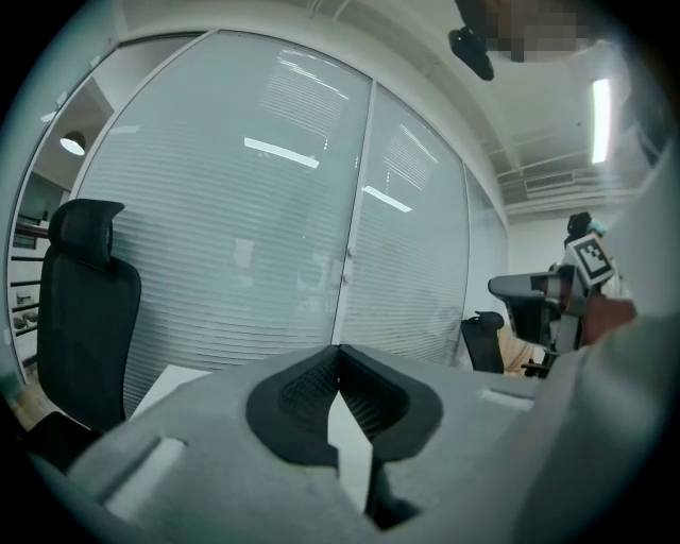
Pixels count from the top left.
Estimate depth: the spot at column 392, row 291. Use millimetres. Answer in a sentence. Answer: The distance from the camera to the spot at column 392, row 291 is 674 millimetres.
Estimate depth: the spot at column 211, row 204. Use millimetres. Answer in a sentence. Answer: The distance from the camera to the spot at column 211, row 204 is 370 millimetres.
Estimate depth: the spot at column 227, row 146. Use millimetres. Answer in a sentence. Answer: The distance from the camera to the spot at column 227, row 146 is 369 millimetres.
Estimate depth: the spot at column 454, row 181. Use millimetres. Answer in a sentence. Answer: The distance from the camera to the spot at column 454, row 181 is 998 millimetres.
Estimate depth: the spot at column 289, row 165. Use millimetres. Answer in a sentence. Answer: The distance from the camera to the spot at column 289, row 165 is 468 millimetres.
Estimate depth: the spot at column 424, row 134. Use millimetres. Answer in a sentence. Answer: The distance from the camera to the spot at column 424, row 134 is 842 millimetres.
